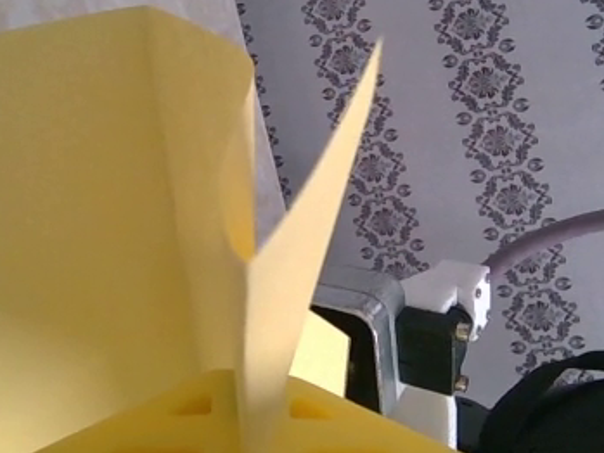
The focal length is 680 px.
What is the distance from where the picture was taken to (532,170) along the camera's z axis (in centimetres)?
67.7

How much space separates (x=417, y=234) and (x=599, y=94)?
220 millimetres

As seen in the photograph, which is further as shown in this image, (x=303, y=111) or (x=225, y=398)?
(x=303, y=111)

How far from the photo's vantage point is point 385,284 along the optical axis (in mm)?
202

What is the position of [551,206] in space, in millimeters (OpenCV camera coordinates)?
(239, -20, 677)

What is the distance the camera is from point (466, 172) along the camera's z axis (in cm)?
70.0

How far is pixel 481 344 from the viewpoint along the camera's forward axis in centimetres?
72.9

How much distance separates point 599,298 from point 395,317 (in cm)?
54.4

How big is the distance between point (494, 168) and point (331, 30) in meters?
0.221

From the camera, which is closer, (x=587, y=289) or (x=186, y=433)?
(x=186, y=433)

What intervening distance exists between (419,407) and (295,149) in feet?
1.855

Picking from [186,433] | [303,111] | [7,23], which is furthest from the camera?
[303,111]

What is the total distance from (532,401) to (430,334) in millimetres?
100

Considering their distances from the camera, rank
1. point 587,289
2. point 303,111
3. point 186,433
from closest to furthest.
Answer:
point 186,433, point 587,289, point 303,111

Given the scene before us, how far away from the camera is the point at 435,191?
28.12 inches

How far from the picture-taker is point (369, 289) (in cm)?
20.0

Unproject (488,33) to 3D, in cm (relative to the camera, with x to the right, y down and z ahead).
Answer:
(18.2, -18.9, 66.5)

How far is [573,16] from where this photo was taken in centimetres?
63.5

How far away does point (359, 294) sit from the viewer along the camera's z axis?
7.78 inches

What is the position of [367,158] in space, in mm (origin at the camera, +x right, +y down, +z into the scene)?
(69, -74, 732)

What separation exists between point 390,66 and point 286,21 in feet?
0.415

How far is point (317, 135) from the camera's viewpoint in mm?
746
